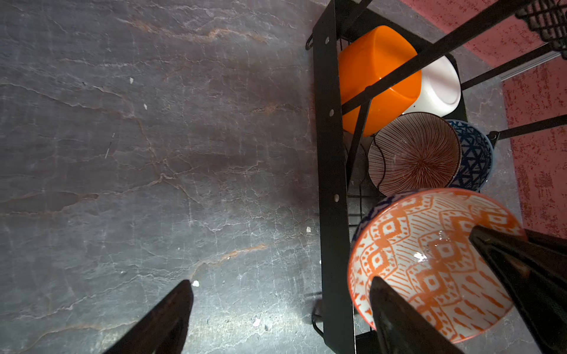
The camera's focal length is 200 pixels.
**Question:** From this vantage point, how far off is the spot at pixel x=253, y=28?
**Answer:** The spot at pixel x=253, y=28 appears at a camera distance of 28.1 cm.

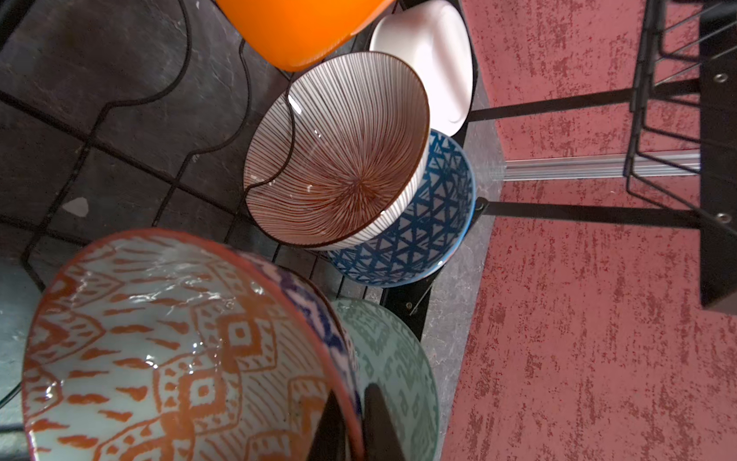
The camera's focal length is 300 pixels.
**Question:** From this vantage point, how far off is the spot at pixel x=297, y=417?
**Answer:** The spot at pixel x=297, y=417 appears at a camera distance of 11.9 cm.

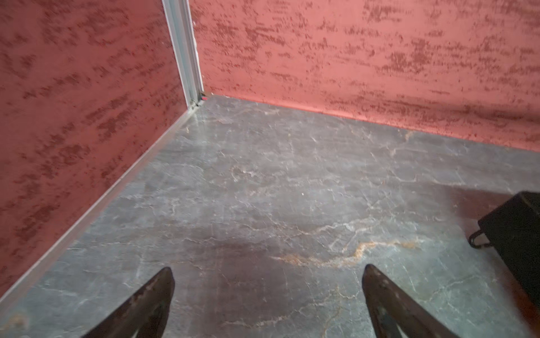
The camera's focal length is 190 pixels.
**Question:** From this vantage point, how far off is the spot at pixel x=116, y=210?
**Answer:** The spot at pixel x=116, y=210 appears at a camera distance of 22.7 cm.

